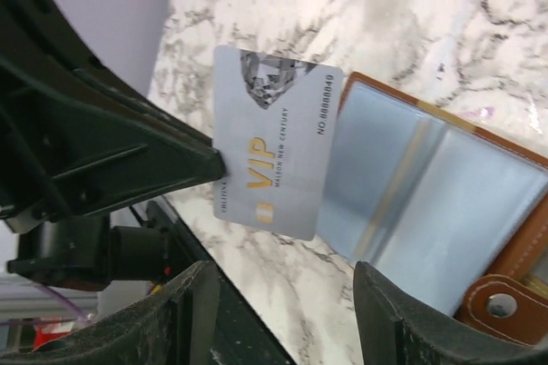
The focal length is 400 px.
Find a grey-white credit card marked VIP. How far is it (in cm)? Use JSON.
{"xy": [278, 93], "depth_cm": 16.0}
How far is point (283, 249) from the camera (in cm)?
30.2
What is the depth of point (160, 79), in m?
0.57
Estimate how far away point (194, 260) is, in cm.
42.7
